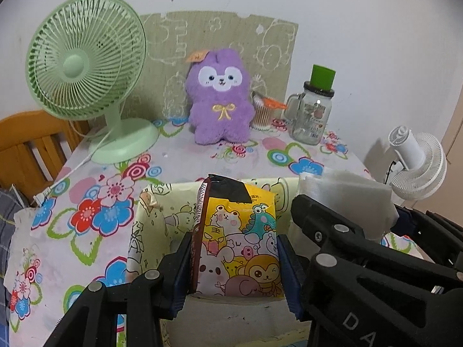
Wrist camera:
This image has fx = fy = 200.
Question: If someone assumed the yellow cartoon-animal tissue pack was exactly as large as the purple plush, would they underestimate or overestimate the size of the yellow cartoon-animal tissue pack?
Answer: Overestimate

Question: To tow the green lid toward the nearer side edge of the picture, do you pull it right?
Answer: Yes

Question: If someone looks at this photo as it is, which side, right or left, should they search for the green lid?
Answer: Right

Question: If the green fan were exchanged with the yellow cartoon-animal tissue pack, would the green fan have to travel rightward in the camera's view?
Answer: Yes

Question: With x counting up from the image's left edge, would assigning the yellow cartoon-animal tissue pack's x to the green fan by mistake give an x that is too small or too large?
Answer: Too large

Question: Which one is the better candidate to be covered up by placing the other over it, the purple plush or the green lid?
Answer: The green lid

